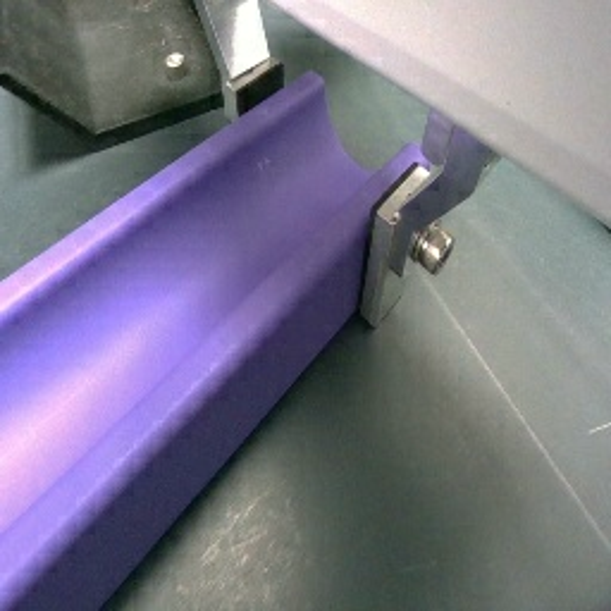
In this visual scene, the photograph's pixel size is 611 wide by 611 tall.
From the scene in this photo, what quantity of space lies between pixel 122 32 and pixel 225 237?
14.9cm

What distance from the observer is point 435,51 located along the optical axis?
66 mm

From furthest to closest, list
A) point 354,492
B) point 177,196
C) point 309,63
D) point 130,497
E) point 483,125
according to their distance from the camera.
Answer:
1. point 309,63
2. point 177,196
3. point 354,492
4. point 130,497
5. point 483,125

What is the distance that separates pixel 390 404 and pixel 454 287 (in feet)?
0.156

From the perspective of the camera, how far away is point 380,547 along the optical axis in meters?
0.101

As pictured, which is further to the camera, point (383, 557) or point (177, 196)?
point (177, 196)

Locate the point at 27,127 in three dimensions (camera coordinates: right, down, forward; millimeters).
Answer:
(-136, -67, 185)

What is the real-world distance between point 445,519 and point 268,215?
0.322 ft

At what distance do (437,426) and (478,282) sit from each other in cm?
5.1

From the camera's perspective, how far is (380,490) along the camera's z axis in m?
0.108

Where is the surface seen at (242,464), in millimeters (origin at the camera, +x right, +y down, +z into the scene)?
(-17, 36, 111)

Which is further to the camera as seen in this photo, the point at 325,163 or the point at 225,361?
the point at 325,163

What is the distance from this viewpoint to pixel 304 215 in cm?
14.8

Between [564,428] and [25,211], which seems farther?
[25,211]

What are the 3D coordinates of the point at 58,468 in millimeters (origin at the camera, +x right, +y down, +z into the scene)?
(-68, 35, 104)

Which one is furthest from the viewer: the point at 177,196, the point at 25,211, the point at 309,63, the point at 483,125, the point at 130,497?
the point at 309,63

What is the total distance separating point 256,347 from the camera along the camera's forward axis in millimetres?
102

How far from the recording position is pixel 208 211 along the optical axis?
136mm

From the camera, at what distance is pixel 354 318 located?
0.445ft

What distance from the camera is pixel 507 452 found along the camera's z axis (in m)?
0.113

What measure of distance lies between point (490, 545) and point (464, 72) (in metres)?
0.092

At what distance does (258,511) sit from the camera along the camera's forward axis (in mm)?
105

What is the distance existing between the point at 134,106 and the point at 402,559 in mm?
186
